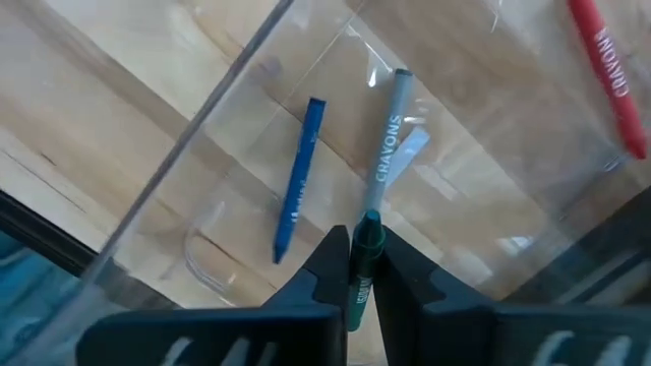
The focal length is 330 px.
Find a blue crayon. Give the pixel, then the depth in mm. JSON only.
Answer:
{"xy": [296, 183], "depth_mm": 164}

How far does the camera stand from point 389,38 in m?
0.149

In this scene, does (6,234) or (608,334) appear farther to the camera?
(6,234)

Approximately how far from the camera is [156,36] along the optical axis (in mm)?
147

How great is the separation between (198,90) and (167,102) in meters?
0.017

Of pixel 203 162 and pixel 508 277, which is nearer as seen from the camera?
pixel 203 162

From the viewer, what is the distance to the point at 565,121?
162mm

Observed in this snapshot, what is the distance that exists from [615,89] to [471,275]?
0.115m

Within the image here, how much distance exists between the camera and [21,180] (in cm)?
16.8

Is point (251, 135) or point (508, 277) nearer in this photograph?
point (251, 135)

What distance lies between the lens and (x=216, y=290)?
19.2 centimetres

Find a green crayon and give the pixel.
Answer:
(358, 295)

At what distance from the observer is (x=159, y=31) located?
5.76 inches

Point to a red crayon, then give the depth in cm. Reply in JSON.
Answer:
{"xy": [609, 61], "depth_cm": 14.5}

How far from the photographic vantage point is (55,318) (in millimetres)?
200

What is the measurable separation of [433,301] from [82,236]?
0.195 metres

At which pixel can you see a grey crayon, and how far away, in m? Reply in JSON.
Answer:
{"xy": [390, 132], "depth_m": 0.157}

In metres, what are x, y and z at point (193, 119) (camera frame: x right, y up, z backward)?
(-0.067, 0.032, -0.159)

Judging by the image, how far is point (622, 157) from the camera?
16.9 cm

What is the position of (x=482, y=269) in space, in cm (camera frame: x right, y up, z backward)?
(8.7, -4.9, -18.9)

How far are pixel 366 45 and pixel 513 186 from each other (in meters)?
0.105
